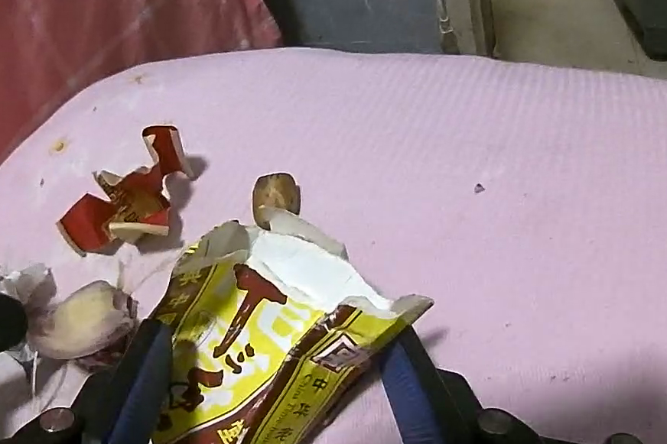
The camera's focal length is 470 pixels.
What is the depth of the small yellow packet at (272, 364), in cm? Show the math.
Real size ≈ 5.2 cm
Endpoints: (172, 274), (328, 415)
Apparent size = √((328 − 172)² + (415 − 274)²) = 210 px
Distance from the camera = focal length × real size ÷ apparent size = 470 × 5.2 ÷ 210 = 11.6 cm
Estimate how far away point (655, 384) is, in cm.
7.8
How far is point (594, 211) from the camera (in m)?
0.116
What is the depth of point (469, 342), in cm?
10.9
